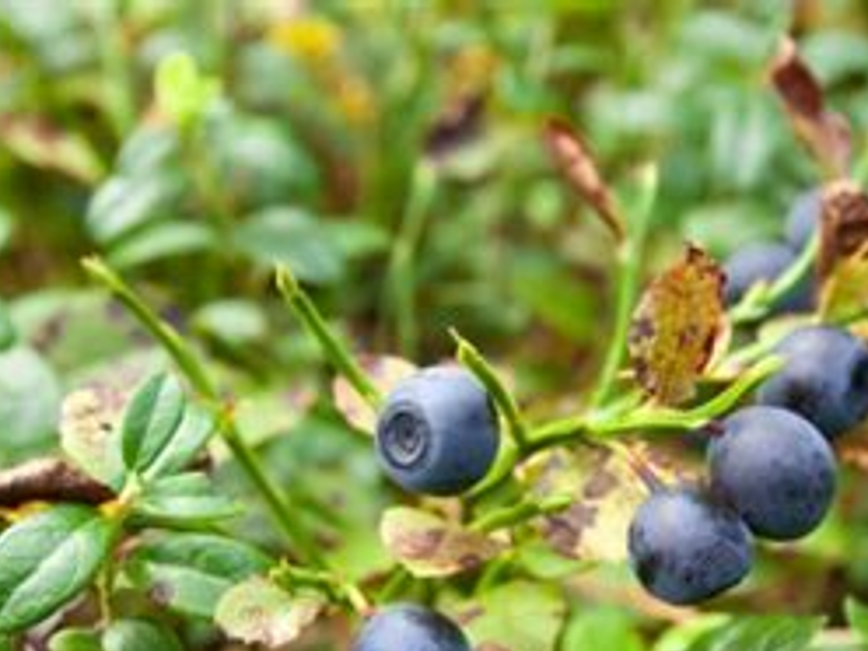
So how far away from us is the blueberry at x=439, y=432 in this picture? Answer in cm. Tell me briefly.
Roughly 15.9 cm from the viewpoint.

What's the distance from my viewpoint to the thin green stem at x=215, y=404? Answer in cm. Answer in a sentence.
That's 17.7 cm.

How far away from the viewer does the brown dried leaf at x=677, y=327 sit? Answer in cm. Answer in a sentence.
I'd estimate 15.9 cm.

